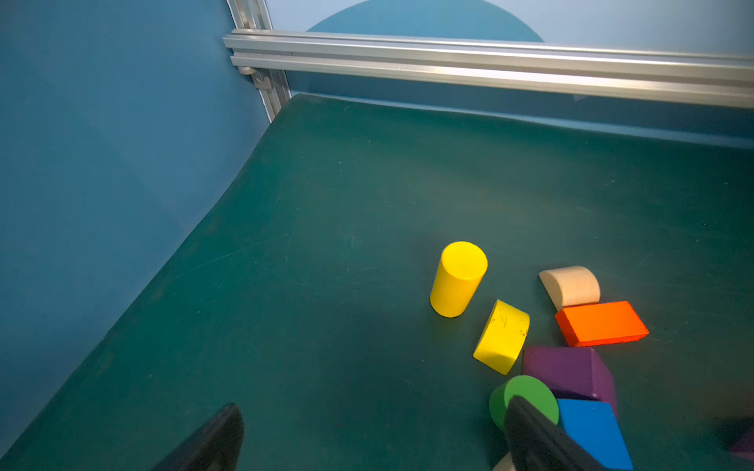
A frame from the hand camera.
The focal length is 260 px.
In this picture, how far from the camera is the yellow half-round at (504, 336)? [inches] ~7.4 inches.
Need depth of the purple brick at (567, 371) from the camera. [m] ~0.168 meters.
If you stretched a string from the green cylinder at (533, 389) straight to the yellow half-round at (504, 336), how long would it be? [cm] ~3.8 centimeters.
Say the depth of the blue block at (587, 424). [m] ~0.145 meters.
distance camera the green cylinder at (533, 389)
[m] ~0.155 meters.
